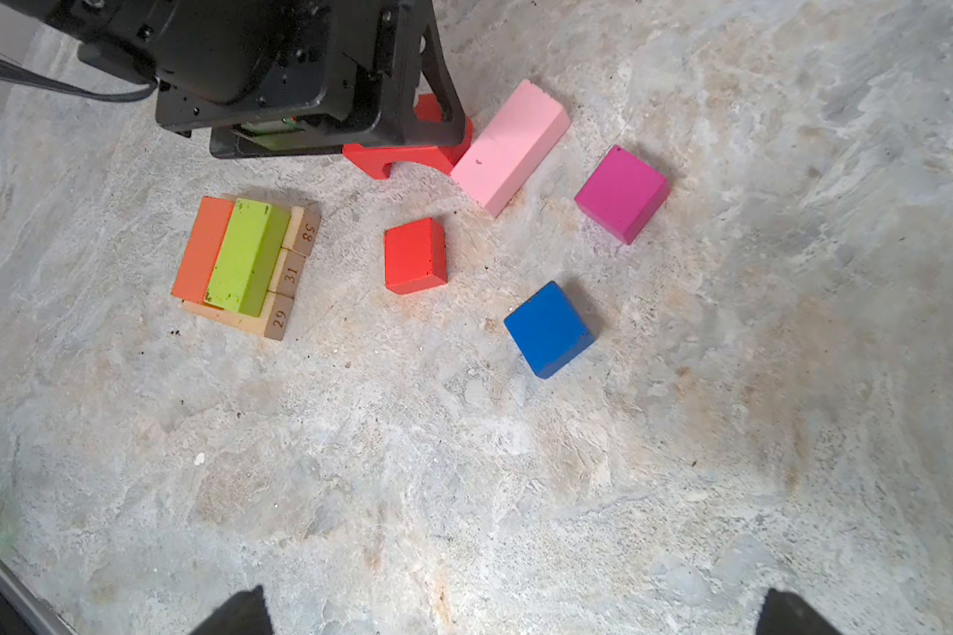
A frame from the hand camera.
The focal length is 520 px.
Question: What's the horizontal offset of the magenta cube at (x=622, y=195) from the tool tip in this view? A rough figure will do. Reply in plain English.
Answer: Estimate: 5 centimetres right.

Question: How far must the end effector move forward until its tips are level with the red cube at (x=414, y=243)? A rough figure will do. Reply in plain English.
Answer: Roughly 20 centimetres.

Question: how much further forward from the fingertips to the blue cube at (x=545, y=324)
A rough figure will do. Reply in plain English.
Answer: Approximately 15 centimetres.

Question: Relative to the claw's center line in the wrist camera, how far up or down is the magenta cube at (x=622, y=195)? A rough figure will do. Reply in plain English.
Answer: Jog 3 centimetres up.

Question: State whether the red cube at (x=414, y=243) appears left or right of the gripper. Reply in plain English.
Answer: Pretty sure it's left.

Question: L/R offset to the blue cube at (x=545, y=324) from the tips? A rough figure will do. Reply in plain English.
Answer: Maybe 2 centimetres right.

